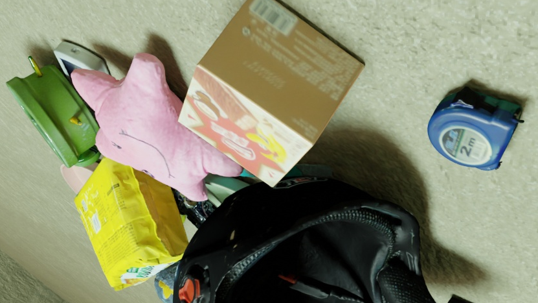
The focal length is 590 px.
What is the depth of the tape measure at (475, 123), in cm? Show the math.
Endpoints: (432, 114), (509, 141)
Physical size ≈ 5.3 cm
Size in pixels = √((509 − 432)² + (141 − 114)²) = 82 px
Depth = focal length × physical size / size in pixels = 590 × 5.3 / 82 = 38.1 cm
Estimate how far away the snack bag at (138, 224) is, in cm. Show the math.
Endpoints: (104, 158), (153, 276)
Physical size ≈ 16.7 cm
Size in pixels = √((153 − 104)² + (276 − 158)²) = 128 px
Depth = focal length × physical size / size in pixels = 590 × 16.7 / 128 = 77.0 cm
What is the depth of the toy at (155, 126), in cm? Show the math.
Endpoints: (95, 70), (195, 201)
Physical size ≈ 17.0 cm
Size in pixels = √((195 − 95)² + (201 − 70)²) = 165 px
Depth = focal length × physical size / size in pixels = 590 × 17.0 / 165 = 60.8 cm
